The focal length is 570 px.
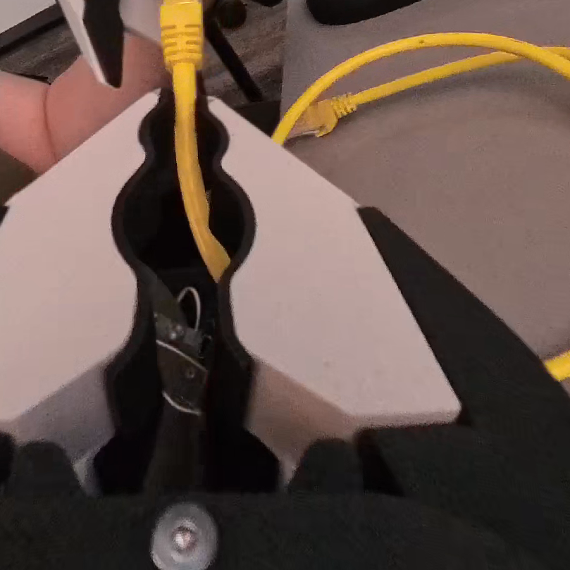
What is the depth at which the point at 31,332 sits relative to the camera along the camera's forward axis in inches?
2.91

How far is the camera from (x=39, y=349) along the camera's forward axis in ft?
0.24

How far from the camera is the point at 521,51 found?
0.23 m

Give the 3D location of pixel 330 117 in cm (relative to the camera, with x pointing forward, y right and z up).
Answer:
(28.7, 2.4, 8.8)

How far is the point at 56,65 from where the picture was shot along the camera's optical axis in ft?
8.35

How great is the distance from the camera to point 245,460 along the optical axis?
219 millimetres

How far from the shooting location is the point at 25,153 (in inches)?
15.22

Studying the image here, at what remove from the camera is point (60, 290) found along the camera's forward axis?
7.9 centimetres

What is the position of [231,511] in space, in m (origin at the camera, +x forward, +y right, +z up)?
(0.059, -0.006, -0.020)

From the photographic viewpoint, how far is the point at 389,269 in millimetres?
90

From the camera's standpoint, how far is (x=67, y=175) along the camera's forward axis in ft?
0.32
